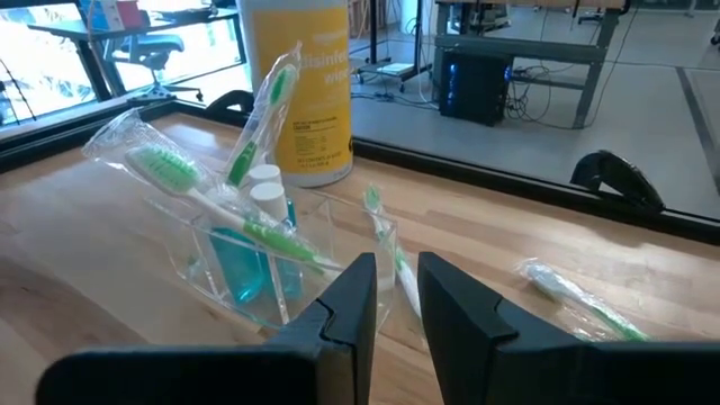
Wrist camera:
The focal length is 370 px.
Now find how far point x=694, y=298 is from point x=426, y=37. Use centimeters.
352.0 cm
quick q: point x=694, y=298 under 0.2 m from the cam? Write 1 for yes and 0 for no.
0
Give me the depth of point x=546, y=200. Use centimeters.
38.2 cm
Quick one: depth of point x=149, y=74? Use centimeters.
302.8 cm
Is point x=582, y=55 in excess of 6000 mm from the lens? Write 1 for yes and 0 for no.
0
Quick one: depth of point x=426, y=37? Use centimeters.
338.4 cm
